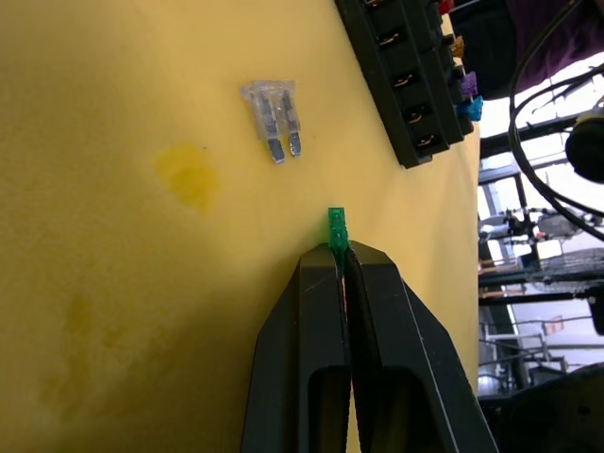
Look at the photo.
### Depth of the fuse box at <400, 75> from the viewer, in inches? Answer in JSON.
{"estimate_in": 6.4}

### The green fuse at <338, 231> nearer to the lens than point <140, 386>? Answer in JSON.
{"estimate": false}

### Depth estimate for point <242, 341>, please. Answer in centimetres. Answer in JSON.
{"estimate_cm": 7.5}

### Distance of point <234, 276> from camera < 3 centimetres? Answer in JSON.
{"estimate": false}

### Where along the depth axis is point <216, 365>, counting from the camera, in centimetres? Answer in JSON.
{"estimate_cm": 7.0}

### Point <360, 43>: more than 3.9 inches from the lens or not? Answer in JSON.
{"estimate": true}

